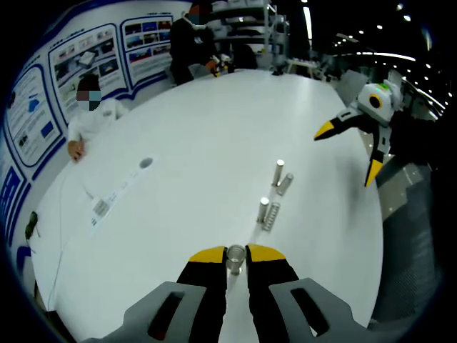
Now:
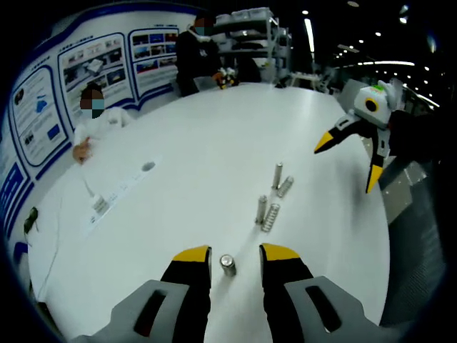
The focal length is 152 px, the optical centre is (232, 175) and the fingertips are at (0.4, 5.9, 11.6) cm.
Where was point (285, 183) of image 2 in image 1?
[284, 180]
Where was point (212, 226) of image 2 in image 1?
[214, 226]
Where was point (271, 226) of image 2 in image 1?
[272, 225]
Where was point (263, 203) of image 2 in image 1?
[265, 205]
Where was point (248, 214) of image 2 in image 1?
[249, 212]
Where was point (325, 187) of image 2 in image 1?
[324, 184]
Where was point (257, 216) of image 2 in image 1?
[258, 215]
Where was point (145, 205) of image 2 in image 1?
[145, 205]
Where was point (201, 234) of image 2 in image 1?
[204, 235]
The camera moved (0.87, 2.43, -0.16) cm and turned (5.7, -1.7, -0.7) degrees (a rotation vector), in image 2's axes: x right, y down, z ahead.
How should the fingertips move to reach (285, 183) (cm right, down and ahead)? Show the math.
In image 1: (284, 180)
Lens distortion: small
Corrected for the turn = (284, 180) rotated by (-5.7, 1.7, 0.7) degrees = (289, 196)
Shift in y = 196 - 183 = 13 px
Pixels from centre = 196 - 175 = 21 px
Depth = (focal length * move down - pixels from centre * move ahead) / shift = (152 * 2.43 - 21 * (-0.16)) / 13 = (369.36 - (-3.36)) / 13 = 372.72 / 13 = 28.7 cm
Right of the camera ~ 10.4 cm
Down from the camera ~ 1.6 cm
Offset = (right, down, depth) - fingertips = (10.4, 1.6, 28.7) - (0.4, 5.9, 11.6) = (10.0, -4.3, 17.1) cm
Between the fingers? no
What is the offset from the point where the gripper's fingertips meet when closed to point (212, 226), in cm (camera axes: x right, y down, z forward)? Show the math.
In image 1: (214, 226)
Lens distortion: small
Corrected for the turn = (214, 226) rotated by (-5.7, 1.7, 0.7) degrees = (217, 243)
Shift in y = 243 - 226 = 17 px
Pixels from centre = 243 - 175 = 68 px
Depth = (focal length * move down - pixels from centre * move ahead) / shift = (152 * 2.43 - 68 * (-0.16)) / 17 = (369.36 - (-10.88)) / 17 = 380.24 / 17 = 22.4 cm
Right of the camera ~ -3.1 cm
Down from the camera ~ 7.9 cm
Offset = (right, down, depth) - fingertips = (-3.1, 7.9, 22.4) - (0.4, 5.9, 11.6) = (-3.5, 2.0, 10.8) cm
Between the fingers? no
